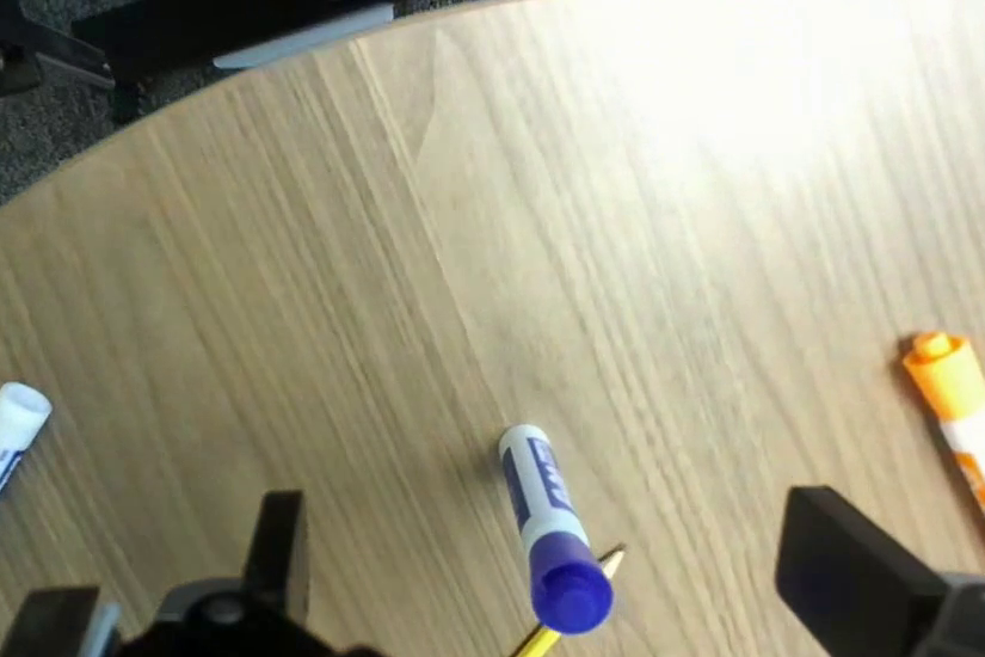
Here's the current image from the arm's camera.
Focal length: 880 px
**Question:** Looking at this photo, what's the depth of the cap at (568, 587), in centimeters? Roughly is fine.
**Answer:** about 21 cm

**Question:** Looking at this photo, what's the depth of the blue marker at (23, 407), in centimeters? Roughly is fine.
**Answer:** about 31 cm

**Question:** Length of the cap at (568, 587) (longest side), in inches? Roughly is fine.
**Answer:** about 1 in

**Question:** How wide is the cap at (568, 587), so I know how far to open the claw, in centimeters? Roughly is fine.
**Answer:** about 2 cm

